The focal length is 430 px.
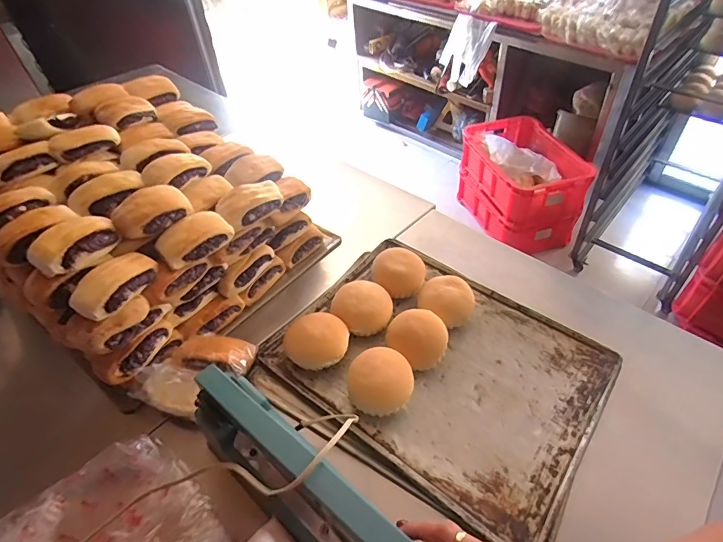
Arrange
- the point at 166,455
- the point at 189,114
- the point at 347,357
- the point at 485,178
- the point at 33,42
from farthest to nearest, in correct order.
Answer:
1. the point at 33,42
2. the point at 485,178
3. the point at 189,114
4. the point at 347,357
5. the point at 166,455

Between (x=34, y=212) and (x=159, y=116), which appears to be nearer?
(x=34, y=212)

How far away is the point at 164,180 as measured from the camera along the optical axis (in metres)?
0.703

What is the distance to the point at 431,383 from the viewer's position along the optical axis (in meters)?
0.622

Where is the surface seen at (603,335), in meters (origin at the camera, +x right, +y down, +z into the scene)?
(0.427, 0.113, 0.721)

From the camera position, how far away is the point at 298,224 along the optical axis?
0.811 metres

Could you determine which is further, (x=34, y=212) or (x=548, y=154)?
(x=548, y=154)

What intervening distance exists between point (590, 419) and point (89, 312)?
0.668 meters

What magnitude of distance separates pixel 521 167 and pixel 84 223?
162.4 cm

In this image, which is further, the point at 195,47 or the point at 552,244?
the point at 195,47

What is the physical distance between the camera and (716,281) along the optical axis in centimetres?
117.9

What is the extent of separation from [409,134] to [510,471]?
228.1 centimetres

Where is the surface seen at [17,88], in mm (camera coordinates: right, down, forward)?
(-1508, -808, 2040)

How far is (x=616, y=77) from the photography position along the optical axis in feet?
5.490

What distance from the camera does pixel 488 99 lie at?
6.883 feet

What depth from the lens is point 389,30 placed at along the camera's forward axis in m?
2.459

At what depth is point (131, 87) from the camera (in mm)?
969

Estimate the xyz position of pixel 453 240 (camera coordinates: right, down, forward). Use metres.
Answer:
(0.179, -0.059, 0.815)

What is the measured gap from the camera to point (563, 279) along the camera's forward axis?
745 mm

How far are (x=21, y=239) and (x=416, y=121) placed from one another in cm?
225.3

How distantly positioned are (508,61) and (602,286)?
110.3cm

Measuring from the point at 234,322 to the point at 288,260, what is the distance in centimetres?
14.3

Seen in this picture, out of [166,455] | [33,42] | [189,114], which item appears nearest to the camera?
[166,455]
